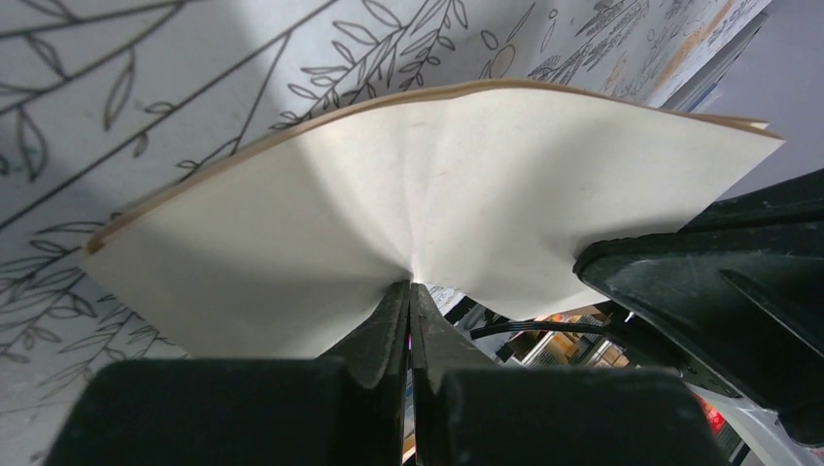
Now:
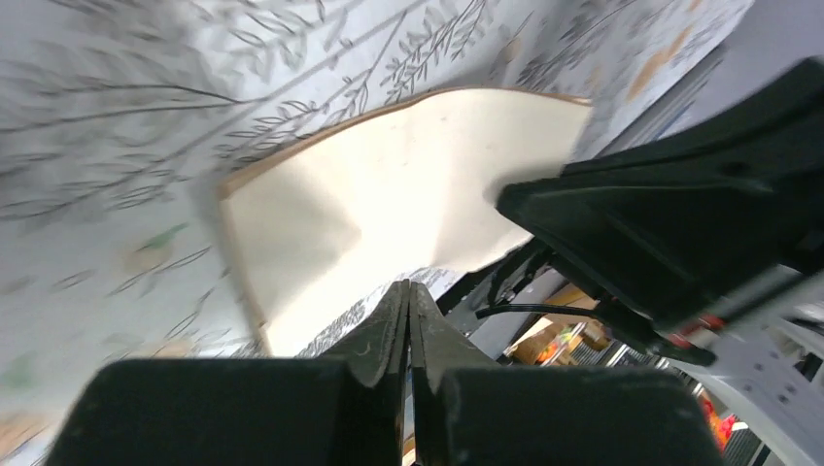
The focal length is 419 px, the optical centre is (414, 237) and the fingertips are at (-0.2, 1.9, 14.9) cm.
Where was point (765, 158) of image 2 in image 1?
out of view
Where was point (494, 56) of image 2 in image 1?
[477, 73]
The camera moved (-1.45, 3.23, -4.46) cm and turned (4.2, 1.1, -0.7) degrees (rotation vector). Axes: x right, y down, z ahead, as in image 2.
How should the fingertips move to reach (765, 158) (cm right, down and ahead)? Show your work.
Match in image 1: out of view, so can't triangulate
Depth ~ 13.5 cm
Right of the camera ~ 11.5 cm
Down from the camera ~ -2.6 cm
From the fingertips = (right, down, depth) - fingertips = (11.5, -2.6, 13.5) - (-0.2, 1.9, 14.9) = (11.7, -4.5, -1.4) cm
Between the fingers? no
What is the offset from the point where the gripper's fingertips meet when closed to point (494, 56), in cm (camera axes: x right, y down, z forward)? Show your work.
Match in image 1: (477, 73)
Lens distortion: small
With the camera's turn undone = (477, 73) rotated by (-4.2, -1.1, 0.7) degrees = (469, 109)
Disparity in y = 109 - 56 = 53 px
Pixels from centre = 109 - 237 = -128 px
Depth = (focal length * move down - pixels from centre * move ahead) / disparity = (419 * 3.23 - (-128) * (-4.46)) / 53 = (1353.37 - 570.88) / 53 = 782.49 / 53 = 14.8 cm
Right of the camera = (x - centre x) * depth / focal length = (494 - 414) * 14.8 / 419 = 2.8 cm
Down from the camera = (y - centre y) * depth / focal length = (56 - 237) * 14.8 / 419 = -6.4 cm
From the fingertips = (right, down, depth) - fingertips = (2.8, -6.4, 14.8) - (-0.2, 1.9, 14.9) = (3.0, -8.3, -0.1) cm
Between the fingers? no
